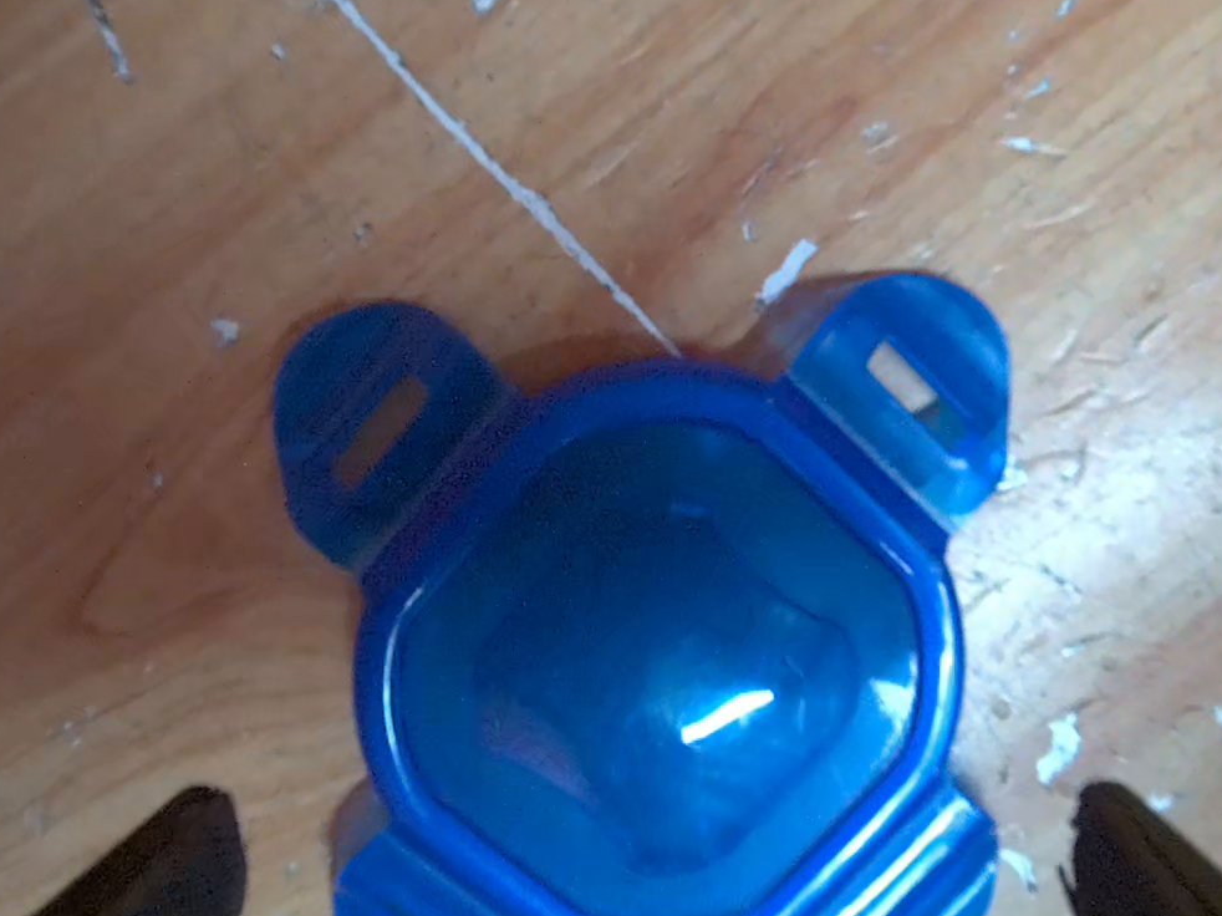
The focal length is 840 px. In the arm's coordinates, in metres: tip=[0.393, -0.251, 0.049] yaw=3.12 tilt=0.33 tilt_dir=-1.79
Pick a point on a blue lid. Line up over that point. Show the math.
Blue lid: at (661, 634)
Going straight down, the gripper lands at: (645, 714)
Gap right in the picture ≈ 0.002 m
Gap up in the picture ≈ 0.011 m
Picture right, in the arm's axes = (cos(yaw), sin(yaw)) = (cos(3.12), sin(3.12)) = (-1.000, 0.022)
Picture up, in the arm's axes = (-sin(yaw), cos(yaw)) = (-0.022, -1.000)
Move = gap right * picture right + gap up * picture up = 0.002 * (-1.000, 0.022) + 0.011 * (-0.022, -1.000) = (-0.002, -0.011) m
New position = tip + move = (0.393, -0.251) + (-0.002, -0.011) = (0.391, -0.262) m
Length of the move = sqrt((-0.002)^2 + (-0.011)^2) = 0.011 m
Lined up before moving (within 0.02 m)? 0.011 < 0.02, so yes
